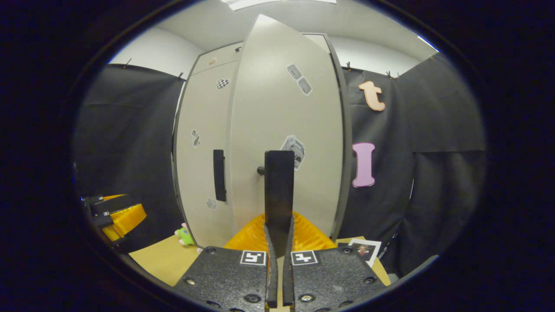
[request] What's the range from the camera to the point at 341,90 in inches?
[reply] Somewhere near 10.7 inches.
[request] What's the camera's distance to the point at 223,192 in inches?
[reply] 12.7 inches, roughly.
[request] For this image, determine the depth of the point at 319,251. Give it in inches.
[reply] It's about 2.5 inches away.
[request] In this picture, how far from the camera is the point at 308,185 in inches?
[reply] 11.5 inches or so.
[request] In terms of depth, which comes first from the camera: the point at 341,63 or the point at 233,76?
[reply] The point at 233,76 sits closer.
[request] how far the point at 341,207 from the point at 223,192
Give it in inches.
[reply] 11.6 inches or so.
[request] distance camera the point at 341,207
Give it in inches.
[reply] 11.5 inches from the camera.
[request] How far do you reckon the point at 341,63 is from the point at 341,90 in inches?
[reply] About 36.0 inches, straight-line.
